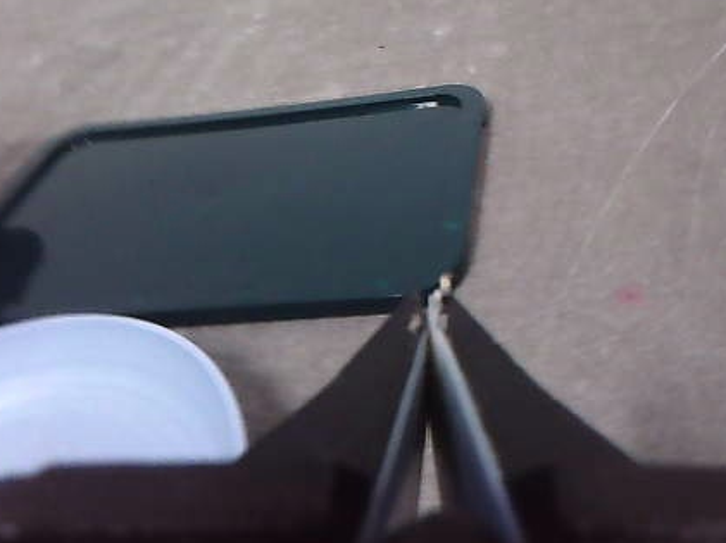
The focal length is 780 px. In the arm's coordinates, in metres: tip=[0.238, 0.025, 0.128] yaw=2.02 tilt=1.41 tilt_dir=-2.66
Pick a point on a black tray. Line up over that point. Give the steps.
Black tray: at (226, 205)
Spot straight below the gripper: below the image
Error right in the image ≈ -0.122 m
Error up in the image ≈ 0.224 m
Image right, in the arm's axes = (cos(yaw), sin(yaw)) = (cos(2.02), sin(2.02)) = (-0.434, 0.901)
Image up, in the arm's axes = (-sin(yaw), cos(yaw)) = (-0.901, -0.434)
Move = error right · image right + error up · image up = -0.122 · (-0.434, 0.901) + 0.224 · (-0.901, -0.434) = (-0.149, -0.207) m
New position = tip + move = (0.238, 0.025) + (-0.149, -0.207) = (0.089, -0.182) m
Length of the move = √((-0.149)² + (-0.207)²) = 0.255 m
Already lined up (within 0.02 m)? 0.255 ≥ 0.02, so no
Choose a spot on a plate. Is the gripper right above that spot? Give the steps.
Plate: at (38, 400)
Spot straight below the gripper: below the image
Error right in the image ≈ -0.176 m
Error up in the image ≈ 0.121 m
Image right, in the arm's axes = (cos(yaw), sin(yaw)) = (cos(2.02), sin(2.02)) = (-0.434, 0.901)
Image up, in the arm's axes = (-sin(yaw), cos(yaw)) = (-0.901, -0.434)
Move = error right · image right + error up · image up = -0.176 · (-0.434, 0.901) + 0.121 · (-0.901, -0.434) = (-0.033, -0.211) m
New position = tip + move = (0.238, 0.025) + (-0.033, -0.211) = (0.205, -0.186) m
Length of the move = √((-0.033)² + (-0.211)²) = 0.214 m
Lined up (within 0.02 m)? 0.214 ≥ 0.02, so no
